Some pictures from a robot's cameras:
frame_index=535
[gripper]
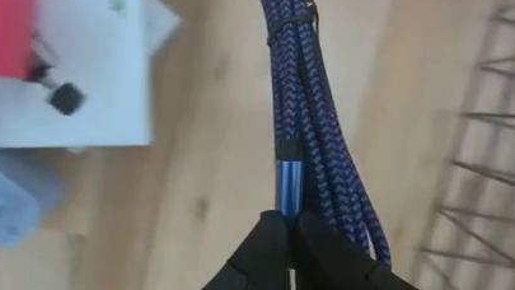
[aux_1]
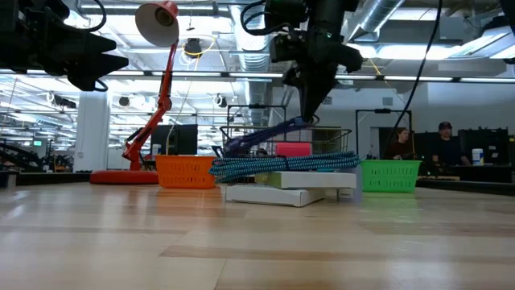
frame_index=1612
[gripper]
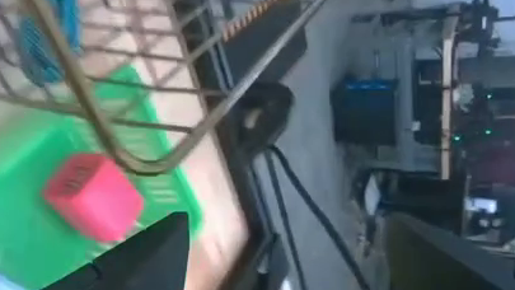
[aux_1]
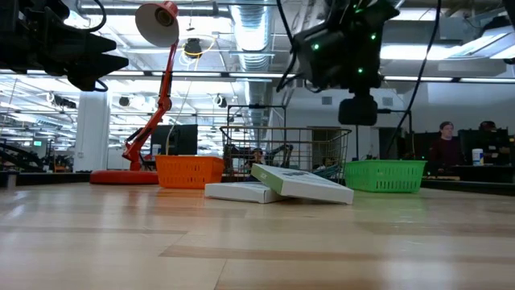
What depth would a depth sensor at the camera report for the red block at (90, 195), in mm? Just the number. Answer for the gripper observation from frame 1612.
209
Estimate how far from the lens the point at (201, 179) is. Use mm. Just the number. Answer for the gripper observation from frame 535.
228
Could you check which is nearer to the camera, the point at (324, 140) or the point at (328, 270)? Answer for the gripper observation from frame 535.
point at (328, 270)
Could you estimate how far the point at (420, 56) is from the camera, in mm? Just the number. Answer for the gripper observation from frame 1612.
3160
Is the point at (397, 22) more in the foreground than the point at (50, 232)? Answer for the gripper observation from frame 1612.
no
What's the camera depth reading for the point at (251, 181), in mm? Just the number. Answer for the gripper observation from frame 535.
232
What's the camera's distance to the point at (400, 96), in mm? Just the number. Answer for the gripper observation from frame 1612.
3078
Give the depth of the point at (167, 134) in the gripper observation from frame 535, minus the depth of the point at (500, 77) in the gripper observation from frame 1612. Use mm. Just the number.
-3108
